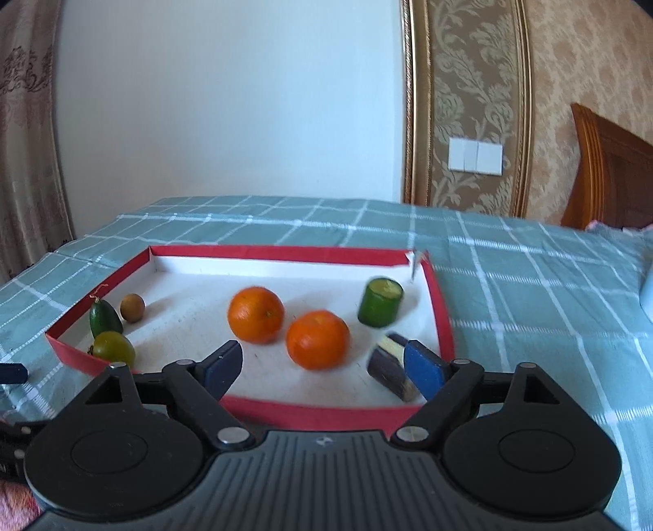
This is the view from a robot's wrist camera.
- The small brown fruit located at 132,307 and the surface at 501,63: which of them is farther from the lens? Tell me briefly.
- The surface at 501,63 is further away.
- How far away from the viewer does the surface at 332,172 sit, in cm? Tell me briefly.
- 84.9 centimeters, roughly.
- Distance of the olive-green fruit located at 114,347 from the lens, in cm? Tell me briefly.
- Roughly 18.0 centimeters.
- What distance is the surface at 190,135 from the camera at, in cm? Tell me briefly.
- I'd say 80.1 centimeters.
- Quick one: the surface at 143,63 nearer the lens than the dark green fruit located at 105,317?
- No.
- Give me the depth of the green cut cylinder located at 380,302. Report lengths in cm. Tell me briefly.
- The camera is 23.6 centimeters from the green cut cylinder located at 380,302.
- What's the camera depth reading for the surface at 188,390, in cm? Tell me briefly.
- The surface at 188,390 sits about 7.2 centimeters away.
